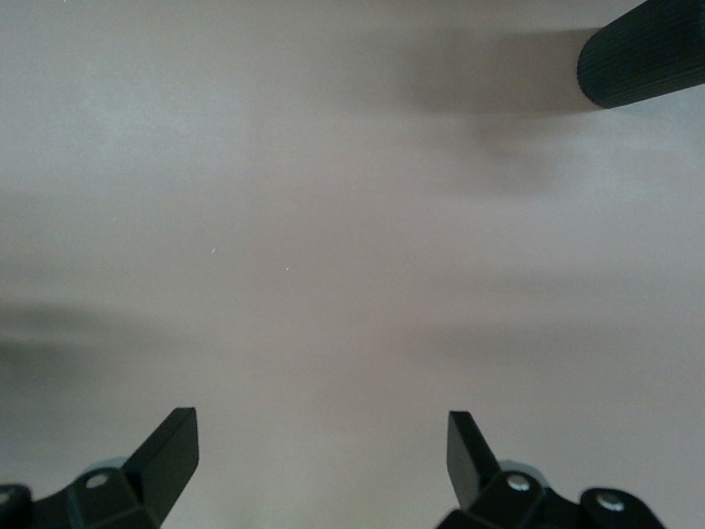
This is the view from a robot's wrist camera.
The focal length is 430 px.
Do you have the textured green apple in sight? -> no
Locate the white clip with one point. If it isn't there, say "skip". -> skip
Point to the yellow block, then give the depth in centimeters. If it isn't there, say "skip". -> skip
Camera-to-pixel <453, 61> range in centimeters? No need to be exact. Leave out the unit. -> 52
